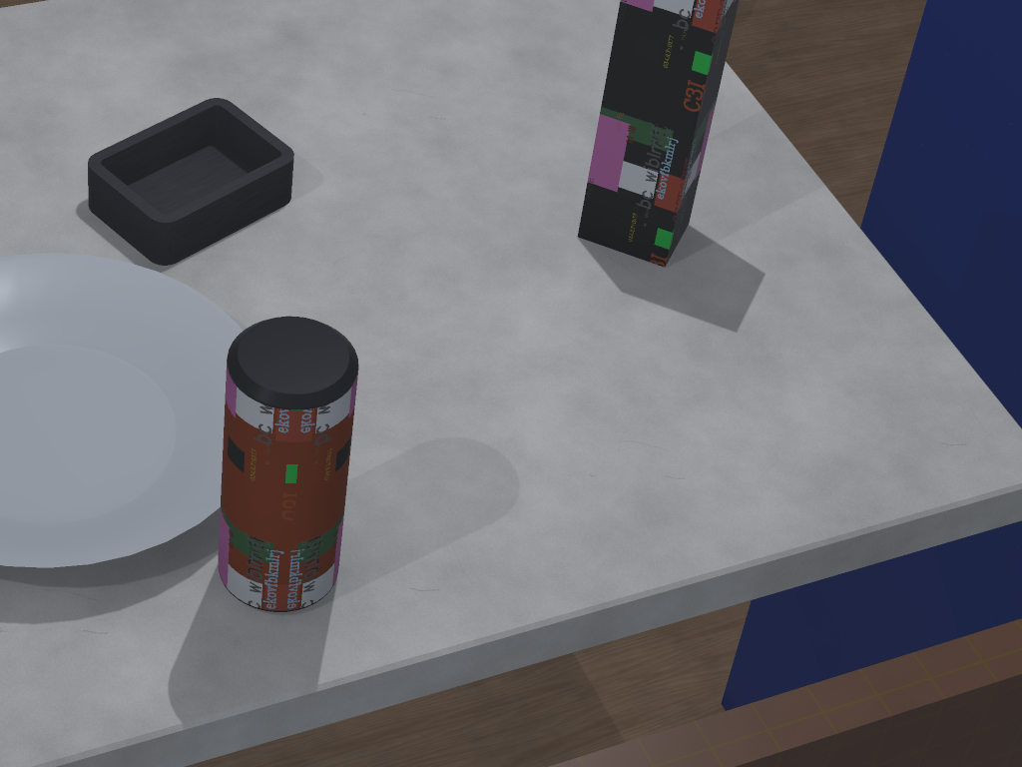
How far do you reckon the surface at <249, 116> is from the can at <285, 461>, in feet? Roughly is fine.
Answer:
1 foot
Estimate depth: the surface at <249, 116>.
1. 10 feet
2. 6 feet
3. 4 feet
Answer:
3
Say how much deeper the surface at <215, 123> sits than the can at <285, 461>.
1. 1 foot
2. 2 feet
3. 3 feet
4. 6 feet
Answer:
1
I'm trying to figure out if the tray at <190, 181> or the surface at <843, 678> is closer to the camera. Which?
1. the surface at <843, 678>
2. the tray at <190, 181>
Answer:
1
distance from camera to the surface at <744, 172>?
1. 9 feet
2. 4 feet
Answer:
2
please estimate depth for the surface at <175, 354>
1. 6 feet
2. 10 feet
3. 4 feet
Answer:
3
